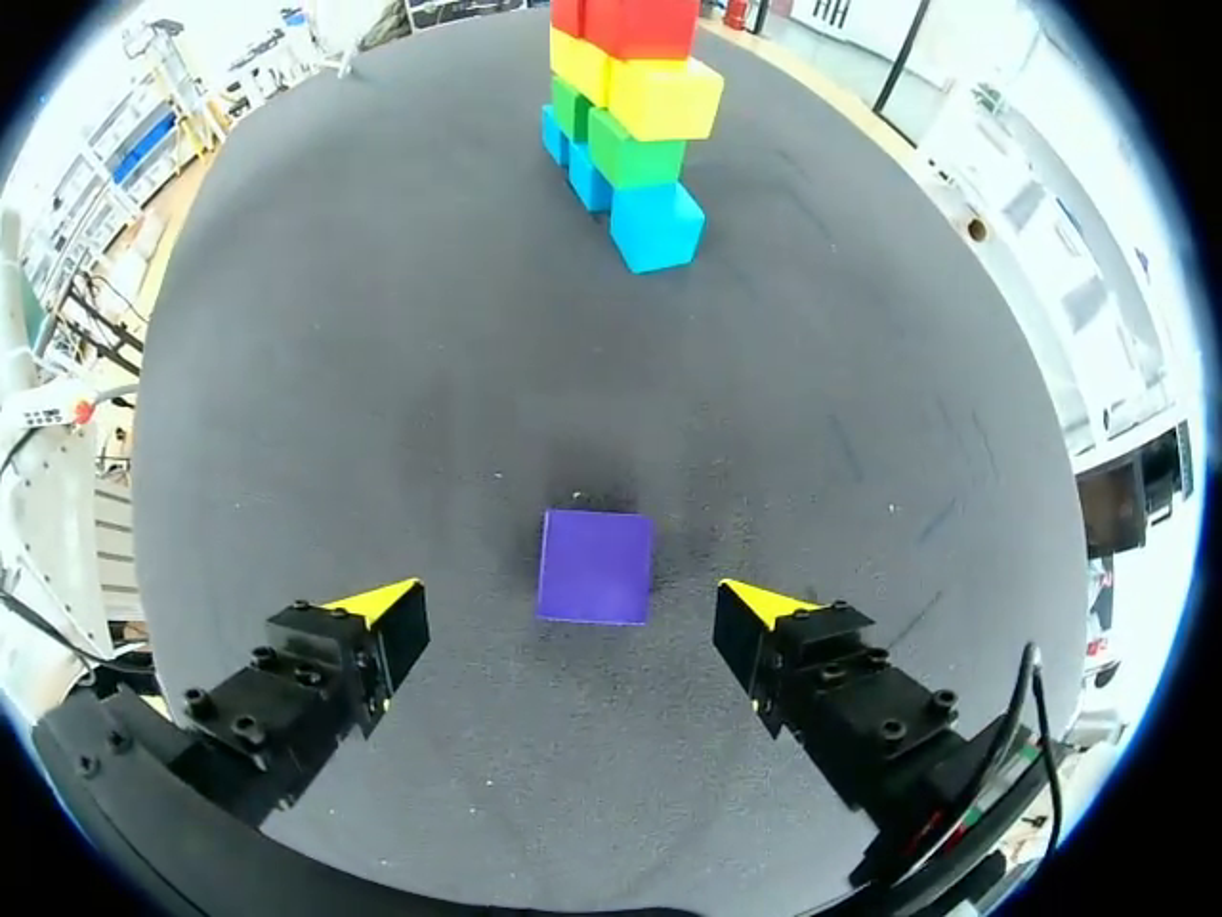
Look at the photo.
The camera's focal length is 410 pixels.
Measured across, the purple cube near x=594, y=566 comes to 30 millimetres.
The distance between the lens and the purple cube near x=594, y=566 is 102 millimetres.
